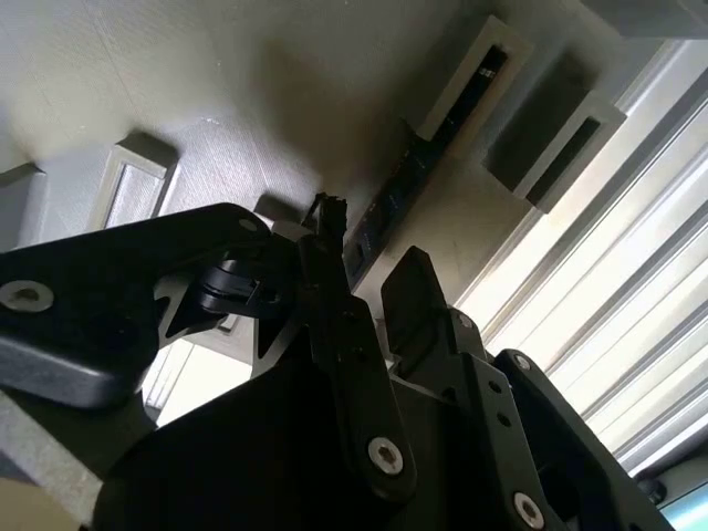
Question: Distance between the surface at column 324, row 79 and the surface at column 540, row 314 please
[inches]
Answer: A string stretched from the surface at column 324, row 79 to the surface at column 540, row 314 would measure 5.4 in.

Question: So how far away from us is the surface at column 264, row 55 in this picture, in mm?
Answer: The range from the camera to the surface at column 264, row 55 is 133 mm.

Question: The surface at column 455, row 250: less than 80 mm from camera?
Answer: no

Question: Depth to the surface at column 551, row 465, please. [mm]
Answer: The camera sees the surface at column 551, row 465 at a depth of 88 mm.

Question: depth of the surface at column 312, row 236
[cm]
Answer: The surface at column 312, row 236 is at a depth of 12.1 cm.

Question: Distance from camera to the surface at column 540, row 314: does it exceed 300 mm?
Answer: no

